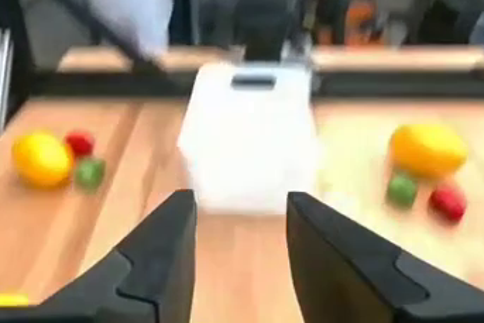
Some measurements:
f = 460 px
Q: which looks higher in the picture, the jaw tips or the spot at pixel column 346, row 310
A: The jaw tips.
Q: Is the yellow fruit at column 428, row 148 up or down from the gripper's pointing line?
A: Down.
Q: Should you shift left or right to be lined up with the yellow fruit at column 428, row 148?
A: Right.
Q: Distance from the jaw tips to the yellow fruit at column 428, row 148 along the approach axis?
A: About 355 mm.
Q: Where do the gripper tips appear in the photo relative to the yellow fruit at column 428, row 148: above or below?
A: Below.
